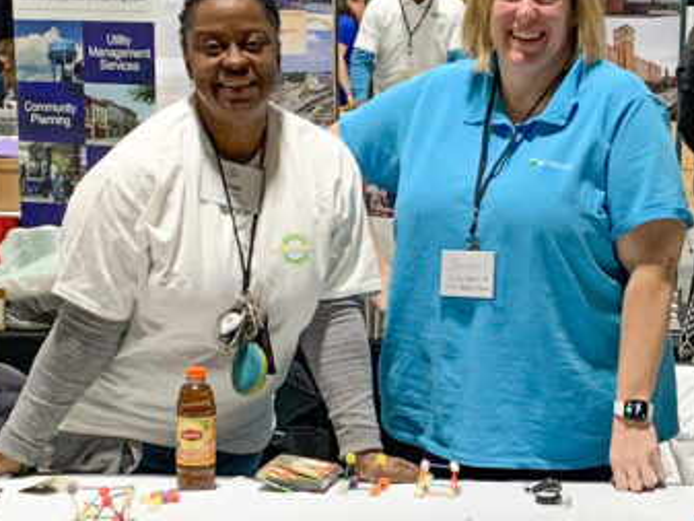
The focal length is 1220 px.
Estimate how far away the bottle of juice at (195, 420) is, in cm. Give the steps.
Edges: (196, 365), (195, 489)
True span ≈ 17.9 cm
Span in the image = √((196 − 195)² + (489 − 365)²) = 124 px
Distance = focal length × true span ÷ span in the image = 1220 × 17.9 ÷ 124 = 176.1 cm
